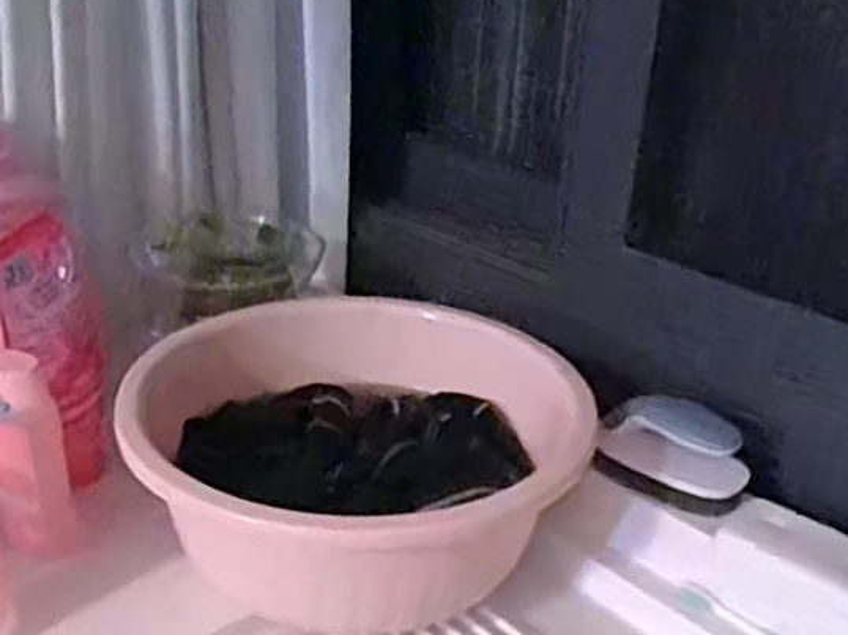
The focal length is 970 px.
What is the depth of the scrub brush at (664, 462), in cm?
71.5
